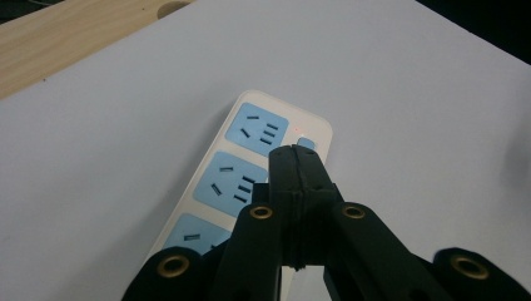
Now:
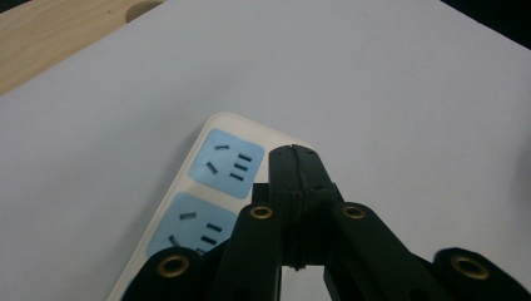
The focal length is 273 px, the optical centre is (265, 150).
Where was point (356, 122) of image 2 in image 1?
[363, 109]
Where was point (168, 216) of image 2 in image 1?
[209, 169]
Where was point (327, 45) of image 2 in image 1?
[337, 45]
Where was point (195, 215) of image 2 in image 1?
[233, 169]
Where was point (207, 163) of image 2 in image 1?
[240, 129]
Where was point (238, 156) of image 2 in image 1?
[266, 125]
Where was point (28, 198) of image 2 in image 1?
[82, 156]
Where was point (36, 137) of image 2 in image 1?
[87, 107]
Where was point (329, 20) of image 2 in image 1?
[339, 24]
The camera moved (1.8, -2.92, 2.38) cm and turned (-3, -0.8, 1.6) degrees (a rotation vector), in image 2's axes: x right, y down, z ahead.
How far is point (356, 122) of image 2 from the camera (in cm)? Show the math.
Match in image 1: (363, 109)
Lens distortion: small
Without the rotation = (363, 109) rotated by (3, 0.8, -1.6) degrees = (367, 91)
Shift in y = 91 - 122 = -31 px
Pixels from centre = 91 - 150 = -59 px
Depth = (focal length * move down - pixels from centre * move ahead) / shift = (273 * (-2.92) - (-59) * 2.38) / (-31) = (-797.16 - (-140.42)) / (-31) = -656.74 / (-31) = 21.2 cm
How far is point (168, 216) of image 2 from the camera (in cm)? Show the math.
Match in image 1: (209, 169)
Lens distortion: small
Without the rotation = (209, 169) rotated by (3, 0.8, -1.6) degrees = (213, 156)
Shift in y = 156 - 216 = -60 px
Pixels from centre = 156 - 150 = 6 px
Depth = (focal length * move down - pixels from centre * move ahead) / shift = (273 * (-2.92) - 6 * 2.38) / (-60) = (-797.16 - 14.28) / (-60) = -811.44 / (-60) = 13.5 cm
